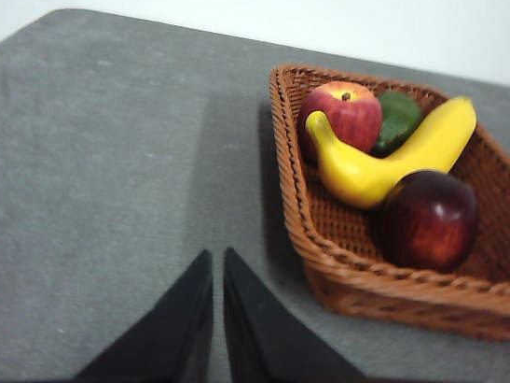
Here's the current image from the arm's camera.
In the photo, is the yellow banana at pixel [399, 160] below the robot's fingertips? No.
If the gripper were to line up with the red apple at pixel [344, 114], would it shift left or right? Right for the red apple at pixel [344, 114].
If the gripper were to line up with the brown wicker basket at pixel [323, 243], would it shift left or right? Right for the brown wicker basket at pixel [323, 243].
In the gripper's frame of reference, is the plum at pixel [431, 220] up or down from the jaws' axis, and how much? The up/down offset of the plum at pixel [431, 220] from the tool axis, in the end effector's frame, is 55 millimetres down.
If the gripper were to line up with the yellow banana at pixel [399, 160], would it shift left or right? Right for the yellow banana at pixel [399, 160].
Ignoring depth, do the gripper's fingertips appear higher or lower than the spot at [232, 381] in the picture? The gripper's fingertips are higher in the picture.
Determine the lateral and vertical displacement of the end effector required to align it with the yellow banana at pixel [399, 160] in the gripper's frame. To line the gripper up with the yellow banana at pixel [399, 160] in its own frame, it should move 139 millimetres to the right and 45 millimetres down.
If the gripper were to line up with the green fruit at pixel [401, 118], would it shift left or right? Right for the green fruit at pixel [401, 118].
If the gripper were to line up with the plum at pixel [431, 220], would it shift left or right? Right for the plum at pixel [431, 220].
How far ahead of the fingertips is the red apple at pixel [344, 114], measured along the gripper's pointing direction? Roughly 224 millimetres ahead of the tips.
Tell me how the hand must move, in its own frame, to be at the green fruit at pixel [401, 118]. Measured from the fingertips in the gripper frame, the green fruit at pixel [401, 118] lies 164 millimetres to the right, 29 millimetres down and 268 millimetres forward.
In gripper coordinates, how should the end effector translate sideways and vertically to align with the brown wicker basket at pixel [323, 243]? Move the gripper 52 millimetres to the right and 45 millimetres down.
